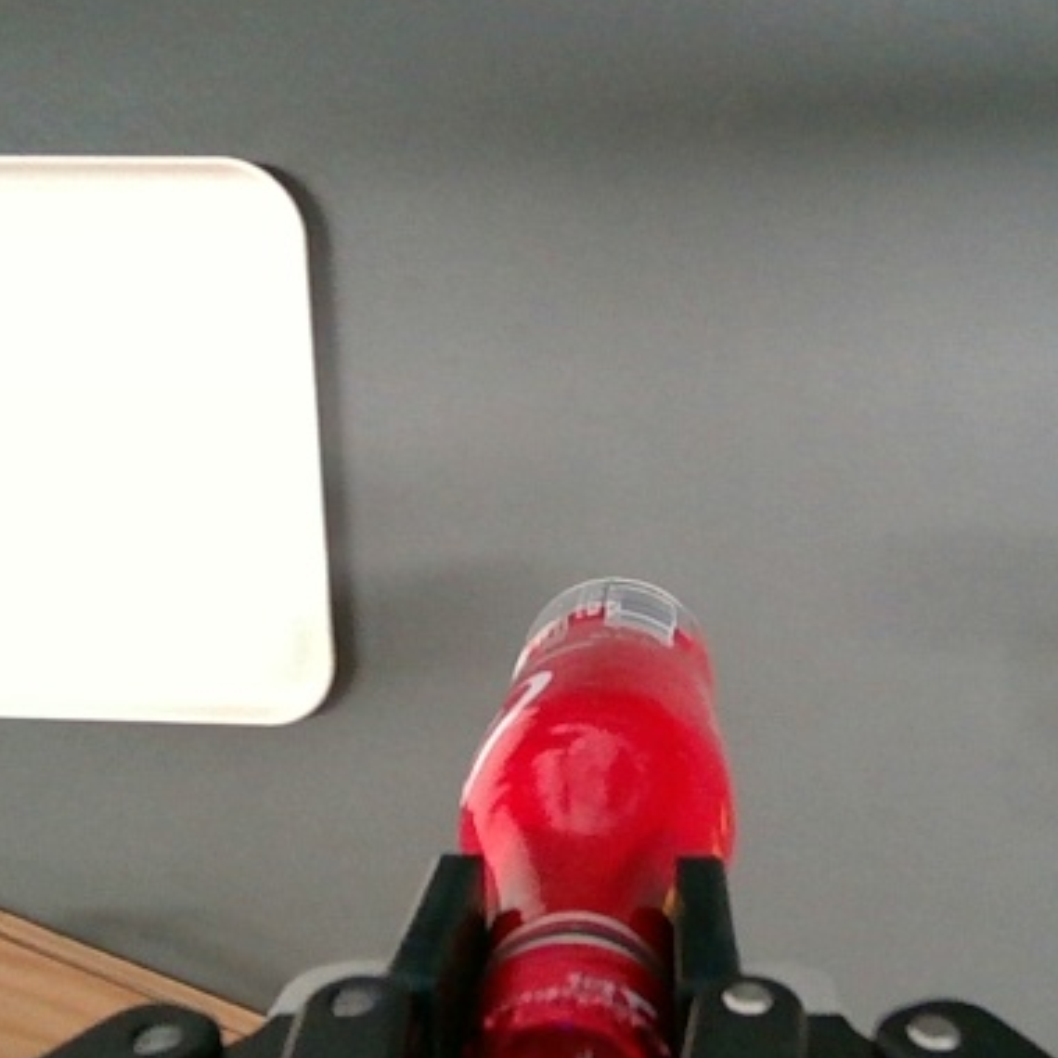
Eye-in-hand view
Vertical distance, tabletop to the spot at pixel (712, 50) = 0.0 centimetres.
